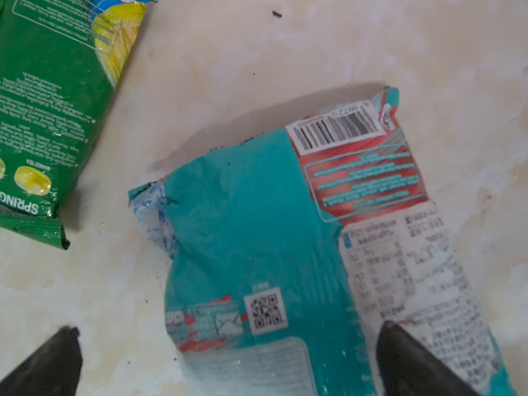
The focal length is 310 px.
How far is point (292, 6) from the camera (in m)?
0.162
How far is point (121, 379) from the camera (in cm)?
15.4
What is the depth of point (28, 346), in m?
0.165
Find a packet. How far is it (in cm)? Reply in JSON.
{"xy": [299, 227], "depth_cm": 10.7}
